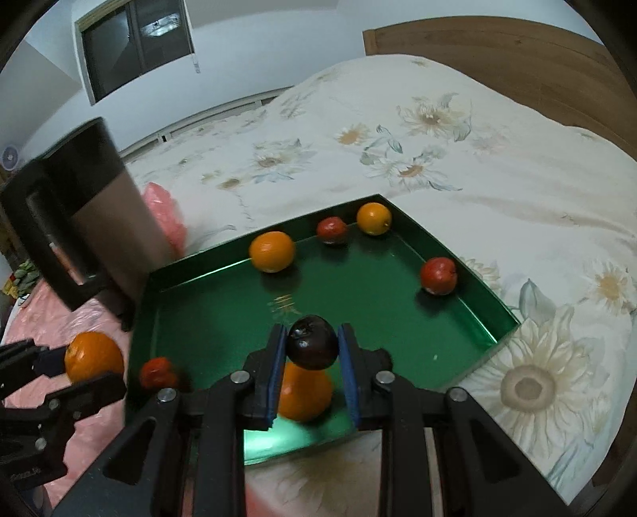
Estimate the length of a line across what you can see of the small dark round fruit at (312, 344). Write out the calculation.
Real span ≈ 2.7 cm
Edge pixels: (312, 315), (312, 370)
Apparent span = 370 − 315 = 55 px
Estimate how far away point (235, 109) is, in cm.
155.3
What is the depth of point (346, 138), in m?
0.486
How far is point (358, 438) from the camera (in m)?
0.127
